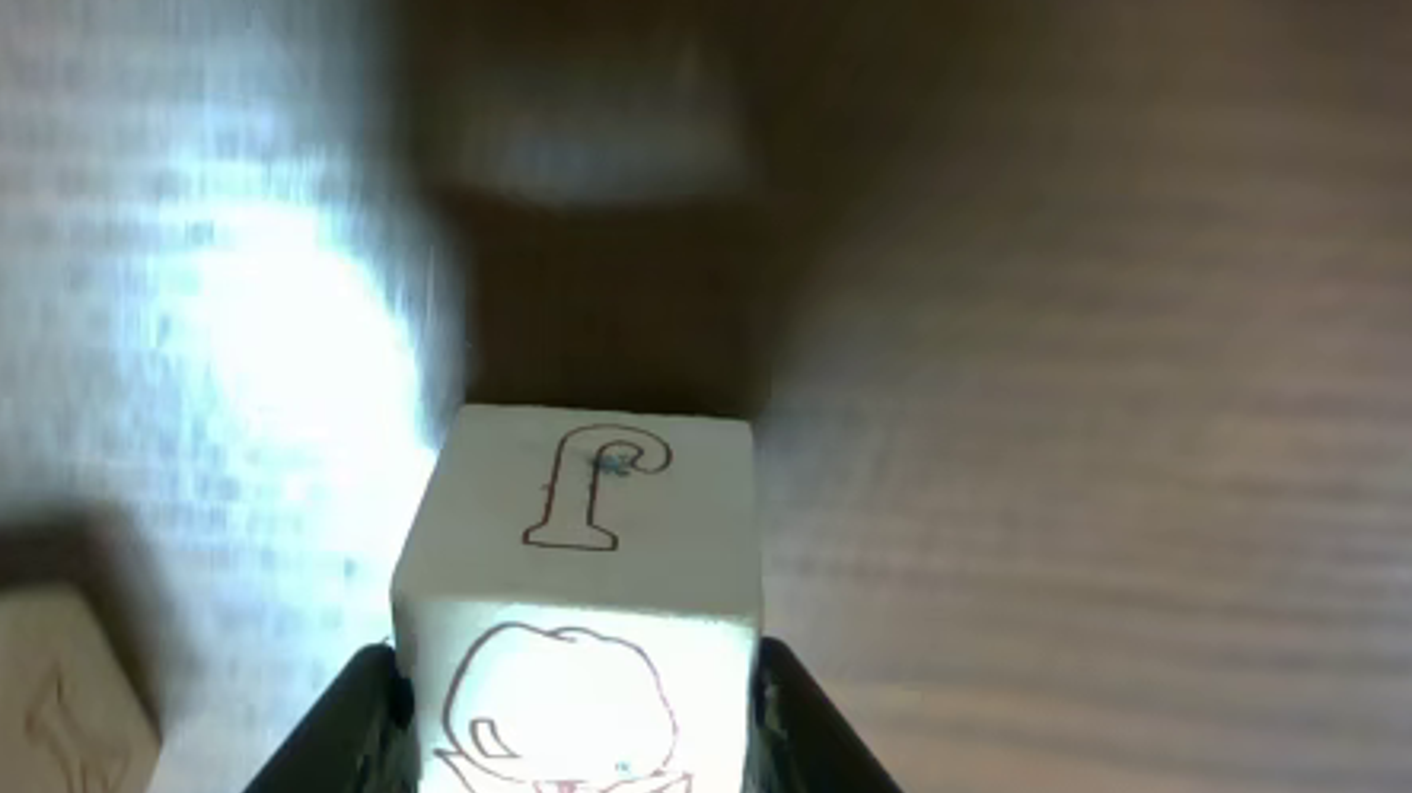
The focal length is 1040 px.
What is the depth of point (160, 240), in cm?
9.8
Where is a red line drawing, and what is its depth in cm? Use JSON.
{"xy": [556, 711], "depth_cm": 8.5}
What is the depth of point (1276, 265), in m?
0.10
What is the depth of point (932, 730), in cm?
13.1
